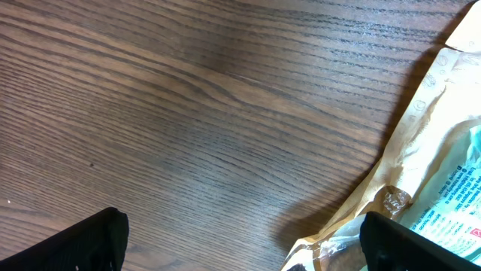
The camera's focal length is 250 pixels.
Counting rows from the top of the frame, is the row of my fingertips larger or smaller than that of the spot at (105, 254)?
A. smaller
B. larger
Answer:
A.
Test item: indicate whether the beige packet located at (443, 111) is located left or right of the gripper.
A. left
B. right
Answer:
B.
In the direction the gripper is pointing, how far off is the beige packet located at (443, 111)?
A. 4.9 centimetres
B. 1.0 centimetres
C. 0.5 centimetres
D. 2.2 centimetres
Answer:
A.
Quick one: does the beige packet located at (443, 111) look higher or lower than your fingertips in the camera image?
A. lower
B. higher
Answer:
B.
